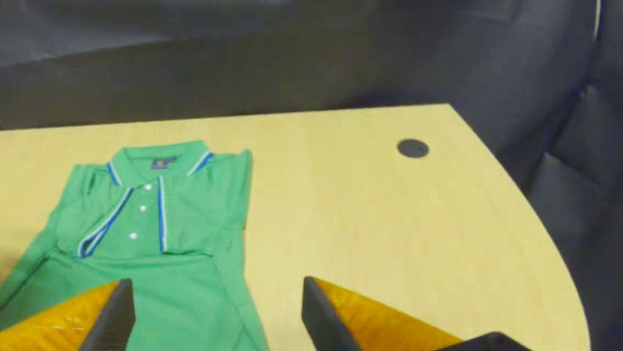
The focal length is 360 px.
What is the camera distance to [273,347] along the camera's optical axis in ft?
1.01

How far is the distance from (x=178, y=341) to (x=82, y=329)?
0.25 m

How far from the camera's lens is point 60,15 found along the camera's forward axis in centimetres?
45.1

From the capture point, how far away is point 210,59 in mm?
570

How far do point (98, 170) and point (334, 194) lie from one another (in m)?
0.39

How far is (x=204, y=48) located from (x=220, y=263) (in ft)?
1.36

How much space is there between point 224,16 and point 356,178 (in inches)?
14.43

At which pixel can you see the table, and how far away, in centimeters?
(387, 224), 44.9 centimeters

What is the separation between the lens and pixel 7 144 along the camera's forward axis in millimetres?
561

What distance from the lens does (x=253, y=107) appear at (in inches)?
25.91

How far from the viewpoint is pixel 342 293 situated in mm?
138

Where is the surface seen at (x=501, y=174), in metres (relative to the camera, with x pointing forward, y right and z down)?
(0.518, 0.320, 0.010)

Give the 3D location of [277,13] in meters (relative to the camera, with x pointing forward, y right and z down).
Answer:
(0.525, -0.044, -0.304)

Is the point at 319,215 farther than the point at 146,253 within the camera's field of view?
Yes

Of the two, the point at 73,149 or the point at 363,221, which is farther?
the point at 73,149

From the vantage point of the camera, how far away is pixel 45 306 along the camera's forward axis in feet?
0.95

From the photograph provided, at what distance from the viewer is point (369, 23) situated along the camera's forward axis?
560 mm

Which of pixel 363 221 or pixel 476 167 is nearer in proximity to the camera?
pixel 363 221
